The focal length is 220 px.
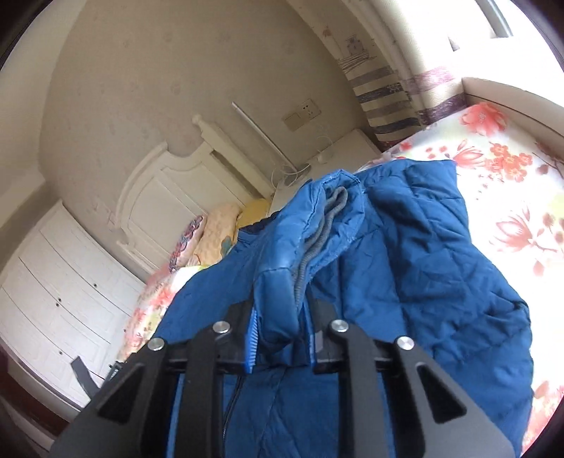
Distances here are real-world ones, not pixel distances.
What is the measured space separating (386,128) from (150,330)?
0.962m

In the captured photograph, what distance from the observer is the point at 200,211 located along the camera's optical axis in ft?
4.312

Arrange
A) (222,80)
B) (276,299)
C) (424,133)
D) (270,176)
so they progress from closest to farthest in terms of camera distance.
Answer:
1. (276,299)
2. (424,133)
3. (222,80)
4. (270,176)

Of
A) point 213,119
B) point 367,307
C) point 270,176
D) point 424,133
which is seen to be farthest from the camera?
point 270,176

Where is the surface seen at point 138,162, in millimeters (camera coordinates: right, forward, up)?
(-937, 1163, 457)

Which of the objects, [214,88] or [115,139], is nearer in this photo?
[214,88]

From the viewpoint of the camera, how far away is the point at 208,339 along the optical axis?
0.068 metres

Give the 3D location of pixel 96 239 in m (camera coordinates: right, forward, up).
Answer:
(-2.106, 1.826, -0.085)

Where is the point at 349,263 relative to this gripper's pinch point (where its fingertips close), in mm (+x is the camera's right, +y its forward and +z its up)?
(69, 87, 4)

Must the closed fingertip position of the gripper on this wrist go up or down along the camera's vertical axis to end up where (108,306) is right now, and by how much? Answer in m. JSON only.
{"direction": "down", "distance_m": 0.725}

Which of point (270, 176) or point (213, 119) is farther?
point (270, 176)

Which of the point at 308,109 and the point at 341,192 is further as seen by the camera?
the point at 308,109

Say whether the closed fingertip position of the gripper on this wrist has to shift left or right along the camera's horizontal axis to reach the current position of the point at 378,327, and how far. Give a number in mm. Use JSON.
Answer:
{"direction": "right", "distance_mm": 76}

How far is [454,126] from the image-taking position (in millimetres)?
229

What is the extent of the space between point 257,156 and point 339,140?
0.417 m

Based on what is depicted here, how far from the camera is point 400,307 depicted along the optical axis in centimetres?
14.6

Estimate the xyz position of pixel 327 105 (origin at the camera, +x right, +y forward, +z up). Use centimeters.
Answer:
(21.2, 86.4, 57.7)

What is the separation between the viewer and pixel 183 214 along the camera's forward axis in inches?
53.22

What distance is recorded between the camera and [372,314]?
16.1 centimetres

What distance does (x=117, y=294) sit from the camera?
1754 millimetres

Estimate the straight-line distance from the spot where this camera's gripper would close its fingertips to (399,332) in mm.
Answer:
96

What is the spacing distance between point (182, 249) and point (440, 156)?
1.115 metres

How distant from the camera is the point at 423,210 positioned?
7.18 inches

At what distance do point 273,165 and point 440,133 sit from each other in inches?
35.63

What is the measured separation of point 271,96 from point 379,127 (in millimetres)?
520

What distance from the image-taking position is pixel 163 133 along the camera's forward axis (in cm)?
102.6

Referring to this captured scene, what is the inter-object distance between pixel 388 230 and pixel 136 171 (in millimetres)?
1466
